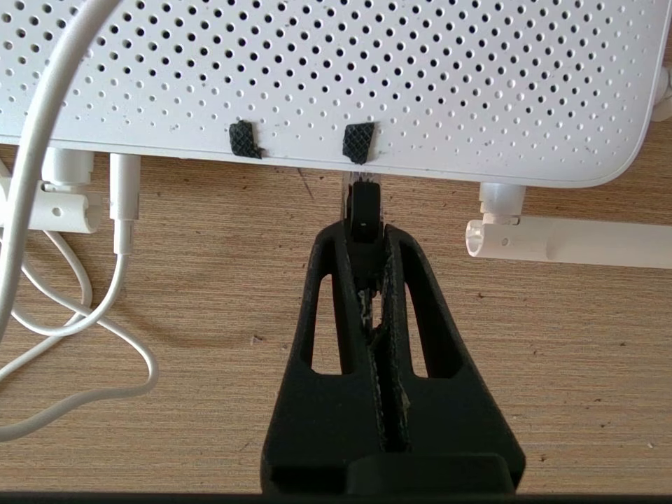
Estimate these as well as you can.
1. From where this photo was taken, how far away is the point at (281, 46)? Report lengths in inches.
4.7 inches
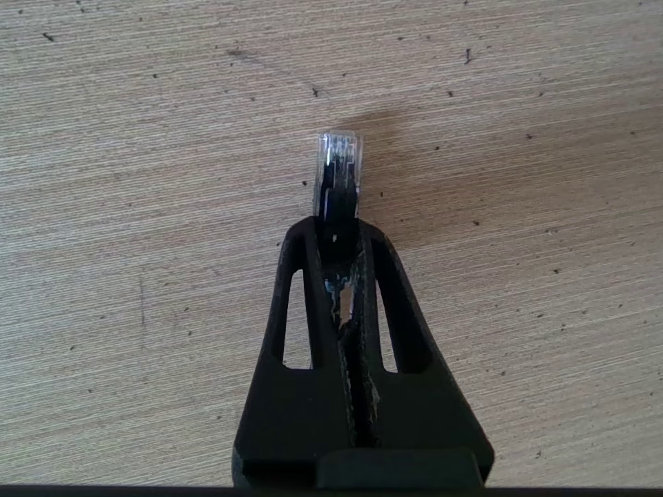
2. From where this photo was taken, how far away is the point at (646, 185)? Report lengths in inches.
6.0 inches
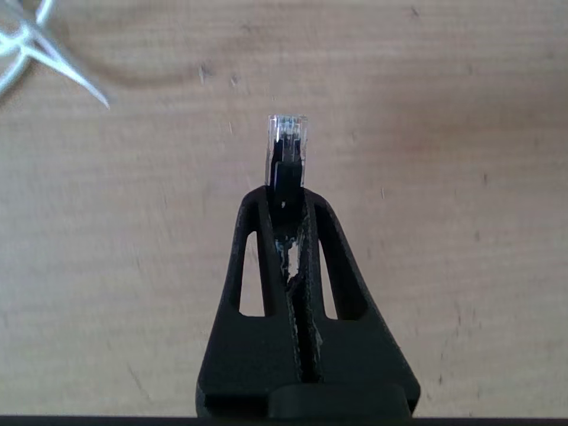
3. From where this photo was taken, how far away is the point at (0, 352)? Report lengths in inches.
5.8 inches
